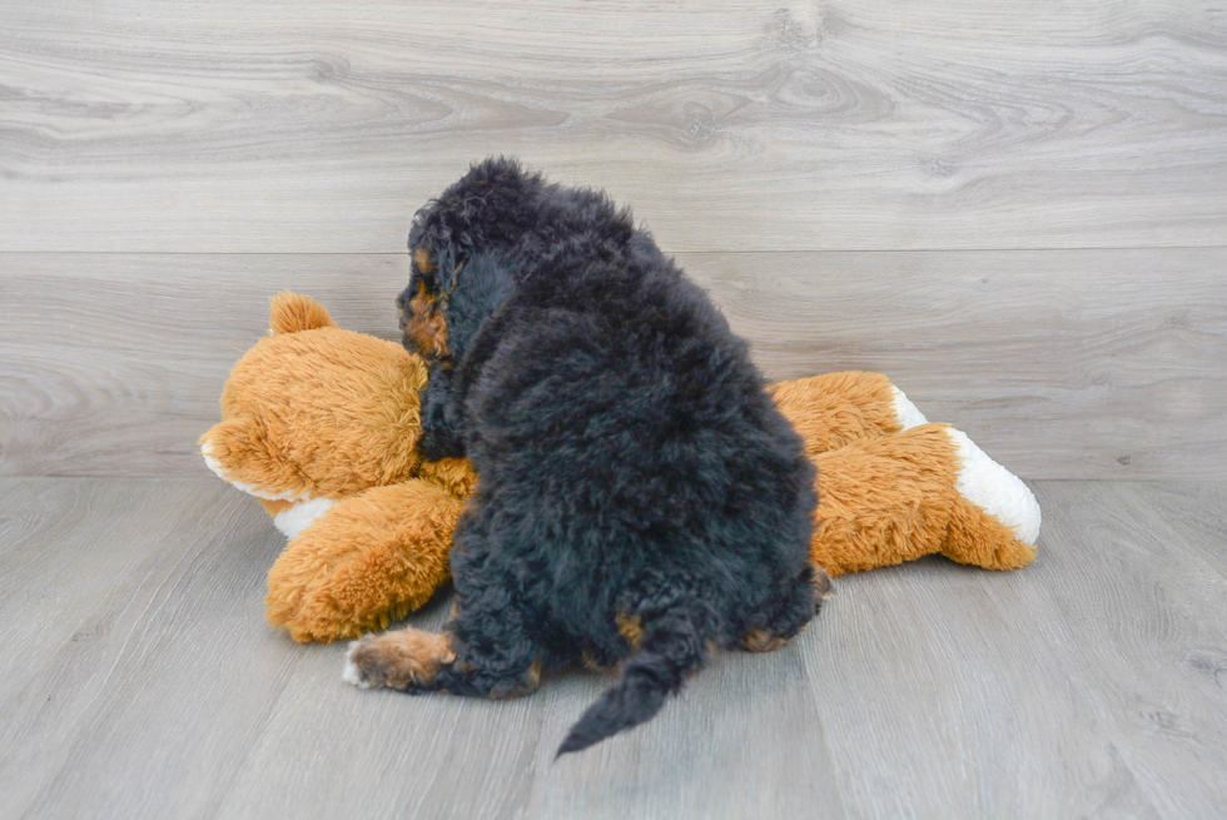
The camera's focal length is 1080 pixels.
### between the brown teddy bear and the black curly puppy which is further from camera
The brown teddy bear.

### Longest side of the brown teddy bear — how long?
56.5 centimetres.

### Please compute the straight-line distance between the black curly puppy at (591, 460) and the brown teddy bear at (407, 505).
16.1 centimetres.

